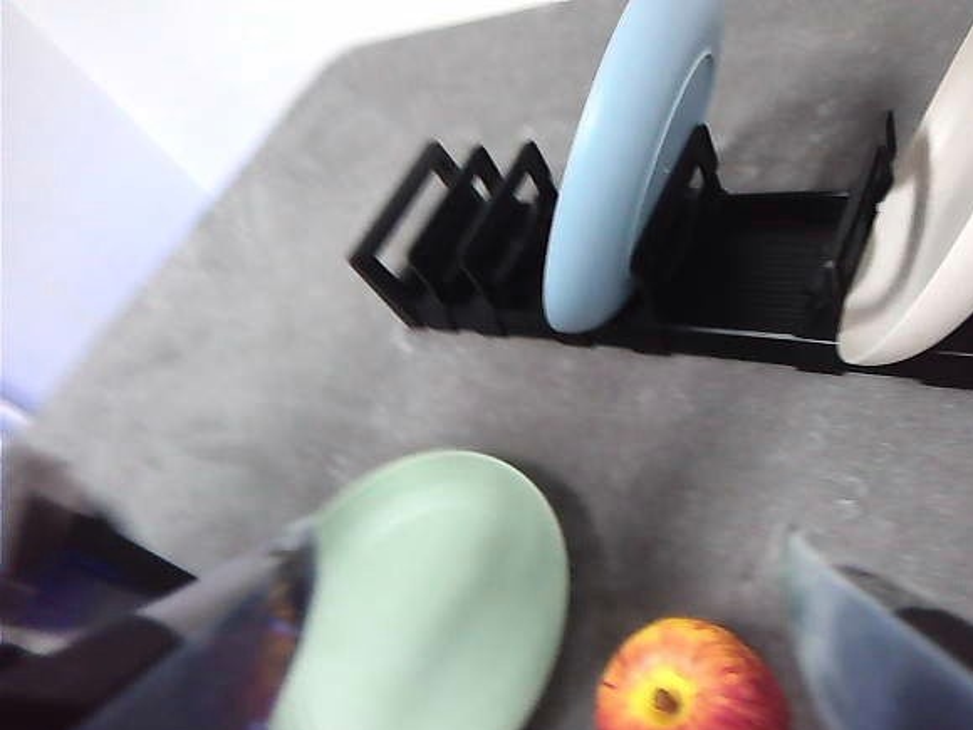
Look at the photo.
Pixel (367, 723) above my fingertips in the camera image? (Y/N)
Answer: N.
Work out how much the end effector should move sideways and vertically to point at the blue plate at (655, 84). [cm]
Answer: 4.4 cm to the right and 8.1 cm up, then it's aligned.
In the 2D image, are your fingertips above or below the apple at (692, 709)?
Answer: The fingertips appear above the apple at (692, 709) in the 2D image.
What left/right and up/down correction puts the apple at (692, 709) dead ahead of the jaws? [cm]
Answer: That's 5.1 cm to the right and 12.9 cm down.
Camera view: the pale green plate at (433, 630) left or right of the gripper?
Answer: Easy: left.
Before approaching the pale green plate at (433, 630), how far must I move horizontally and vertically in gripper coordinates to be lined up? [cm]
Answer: To line the gripper up with the pale green plate at (433, 630) in its own frame, it should move 6.2 cm to the left and 19.1 cm down.
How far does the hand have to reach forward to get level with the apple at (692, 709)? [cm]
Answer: Roughly 9.8 cm ahead of the tips.
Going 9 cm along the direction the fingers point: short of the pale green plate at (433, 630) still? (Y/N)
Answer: Y
